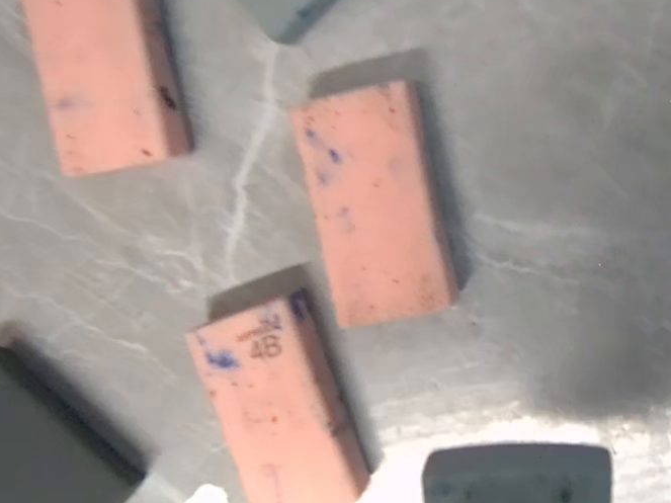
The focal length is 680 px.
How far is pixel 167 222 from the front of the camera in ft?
0.552

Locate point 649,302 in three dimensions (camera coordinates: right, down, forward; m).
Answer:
(0.065, 0.010, 0.131)

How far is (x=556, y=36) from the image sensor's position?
0.129 meters

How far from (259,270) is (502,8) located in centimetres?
7.5

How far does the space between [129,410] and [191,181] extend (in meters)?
0.054

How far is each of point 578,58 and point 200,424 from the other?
116 mm

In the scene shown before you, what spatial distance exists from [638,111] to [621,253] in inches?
1.08

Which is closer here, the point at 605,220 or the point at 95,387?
the point at 605,220

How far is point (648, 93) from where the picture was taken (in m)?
0.124

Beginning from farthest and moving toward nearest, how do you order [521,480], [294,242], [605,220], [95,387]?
[95,387] → [294,242] → [605,220] → [521,480]

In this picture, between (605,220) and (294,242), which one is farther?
(294,242)

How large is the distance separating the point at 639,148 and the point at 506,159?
2.7 cm

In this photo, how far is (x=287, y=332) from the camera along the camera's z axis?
15.2 centimetres

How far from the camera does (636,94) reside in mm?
125

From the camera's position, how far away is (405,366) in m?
0.154

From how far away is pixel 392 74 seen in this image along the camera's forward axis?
5.62 inches

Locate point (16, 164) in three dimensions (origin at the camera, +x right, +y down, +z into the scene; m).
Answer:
(-0.068, -0.019, 0.179)

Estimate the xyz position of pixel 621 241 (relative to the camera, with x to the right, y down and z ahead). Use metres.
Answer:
(0.059, -0.002, 0.131)

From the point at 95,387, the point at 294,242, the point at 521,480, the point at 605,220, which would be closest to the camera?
the point at 521,480

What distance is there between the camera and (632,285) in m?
0.132

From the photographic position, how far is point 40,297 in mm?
184
